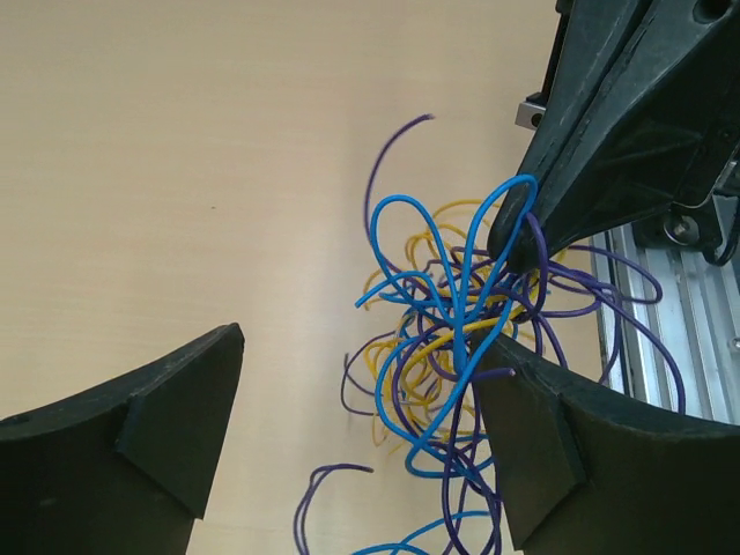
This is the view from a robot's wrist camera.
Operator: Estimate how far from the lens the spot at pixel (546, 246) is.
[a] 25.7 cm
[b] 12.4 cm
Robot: b
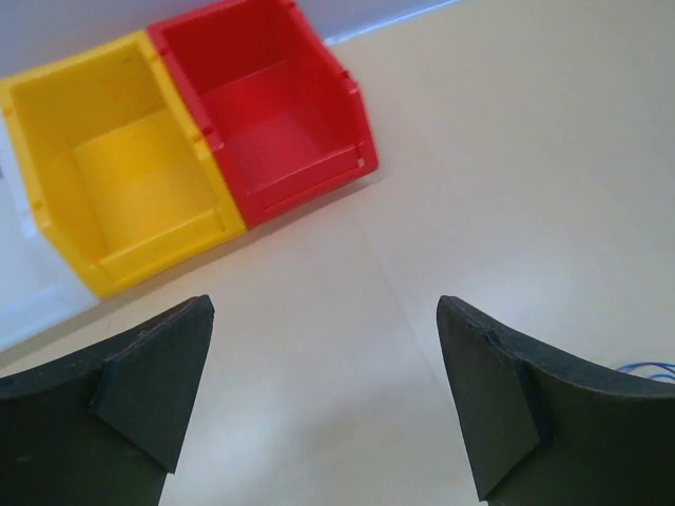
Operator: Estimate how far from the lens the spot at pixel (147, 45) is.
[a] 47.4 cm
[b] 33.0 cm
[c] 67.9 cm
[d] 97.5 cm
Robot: b
